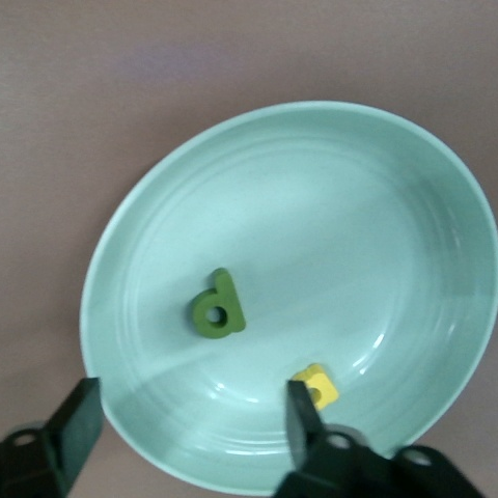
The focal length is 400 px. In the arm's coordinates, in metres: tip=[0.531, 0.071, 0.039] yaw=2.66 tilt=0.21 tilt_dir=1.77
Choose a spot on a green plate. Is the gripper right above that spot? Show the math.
Green plate: pixel (350, 227)
Where the gripper would land: (189, 347)
Error right in the picture ≈ 0.080 m
Error up in the picture ≈ 0.059 m
Picture right, in the arm's axes = (cos(yaw), sin(yaw)) = (cos(2.66), sin(2.66)) = (-0.886, 0.463)
Picture up, in the arm's axes = (-sin(yaw), cos(yaw)) = (-0.463, -0.886)
Move = error right · picture right + error up · picture up = 0.080 · (-0.886, 0.463) + 0.059 · (-0.463, -0.886) = (-0.098, -0.015) m
Target = tip + move = (0.531, 0.071) + (-0.098, -0.015) = (0.433, 0.056) m
Length of the move = √((-0.098)² + (-0.015)²) = 0.099 m
Lined up (within 0.02 m)? 0.099 ≥ 0.02, so no
